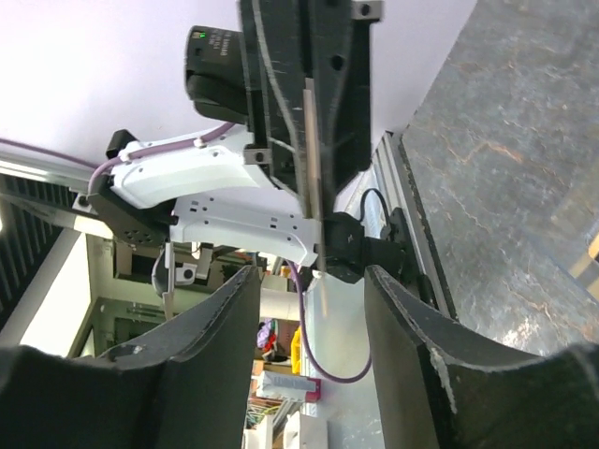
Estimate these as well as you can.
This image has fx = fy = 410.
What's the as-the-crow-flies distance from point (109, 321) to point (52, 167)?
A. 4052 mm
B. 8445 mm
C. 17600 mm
A
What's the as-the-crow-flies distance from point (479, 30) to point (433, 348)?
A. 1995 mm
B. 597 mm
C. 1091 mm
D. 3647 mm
B
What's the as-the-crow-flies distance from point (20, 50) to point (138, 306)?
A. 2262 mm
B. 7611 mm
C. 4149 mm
C
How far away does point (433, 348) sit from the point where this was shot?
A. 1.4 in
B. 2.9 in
B
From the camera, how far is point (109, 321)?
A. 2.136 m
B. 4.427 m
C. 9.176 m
B
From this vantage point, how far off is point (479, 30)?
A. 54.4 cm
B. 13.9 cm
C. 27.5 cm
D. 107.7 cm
A
